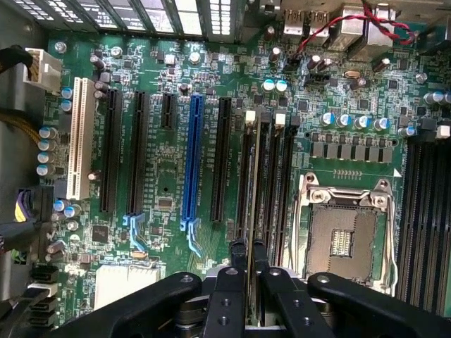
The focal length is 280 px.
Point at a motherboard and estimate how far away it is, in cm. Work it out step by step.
Location: (190, 147)
Edge pixels: (41, 178), (403, 177)
Apparent size = sqrt((403 - 41)^2 + (178 - 177)^2) = 362 px
Real size: about 27.3 cm
Distance = focal length * real size / apparent size = 280 * 27.3 / 362 = 21.1 cm
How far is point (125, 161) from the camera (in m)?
0.21
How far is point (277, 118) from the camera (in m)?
0.19
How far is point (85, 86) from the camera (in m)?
0.19
